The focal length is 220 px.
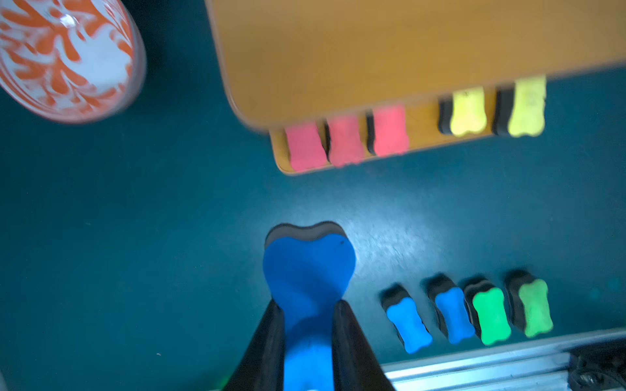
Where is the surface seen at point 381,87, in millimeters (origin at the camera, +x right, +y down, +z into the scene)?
(33, -44, 101)

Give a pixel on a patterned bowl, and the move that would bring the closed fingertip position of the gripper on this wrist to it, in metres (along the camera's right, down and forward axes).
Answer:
(64,58), offset (-0.223, -0.162, 0.103)

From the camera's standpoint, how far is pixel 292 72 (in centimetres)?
9.8

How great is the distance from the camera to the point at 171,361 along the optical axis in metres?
0.290

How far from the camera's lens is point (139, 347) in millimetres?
284

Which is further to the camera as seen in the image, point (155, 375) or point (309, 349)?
point (155, 375)

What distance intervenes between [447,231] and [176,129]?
13.22 inches

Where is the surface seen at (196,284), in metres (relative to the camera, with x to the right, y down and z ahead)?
(-0.140, 0.110, 0.271)

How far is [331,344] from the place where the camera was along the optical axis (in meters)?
0.068

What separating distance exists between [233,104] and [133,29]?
14.9 cm

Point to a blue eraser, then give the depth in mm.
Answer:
(307, 268), 81 mm

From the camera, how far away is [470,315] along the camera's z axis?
28.6 cm

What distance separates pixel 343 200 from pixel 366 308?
0.141 metres

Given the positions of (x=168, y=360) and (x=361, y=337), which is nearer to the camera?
(x=361, y=337)

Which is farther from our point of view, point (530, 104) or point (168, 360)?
point (168, 360)

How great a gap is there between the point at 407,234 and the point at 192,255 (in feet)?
0.862

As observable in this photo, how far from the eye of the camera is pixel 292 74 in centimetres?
9.8

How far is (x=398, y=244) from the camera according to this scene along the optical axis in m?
0.273

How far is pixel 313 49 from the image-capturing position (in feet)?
0.316
